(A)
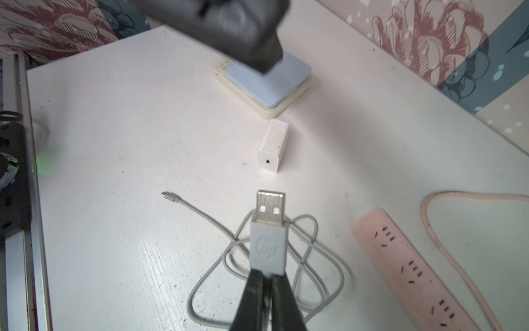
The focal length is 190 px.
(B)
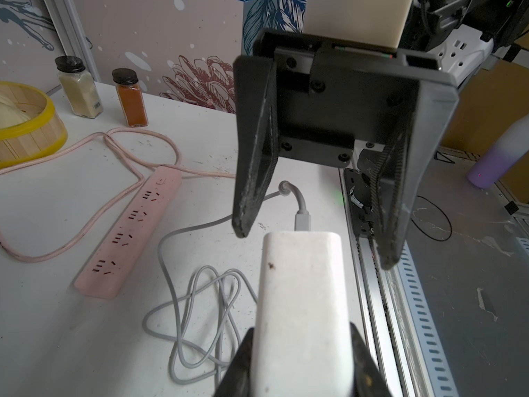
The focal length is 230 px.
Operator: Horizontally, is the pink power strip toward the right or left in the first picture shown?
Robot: Right.
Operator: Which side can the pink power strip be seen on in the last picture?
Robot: Left.
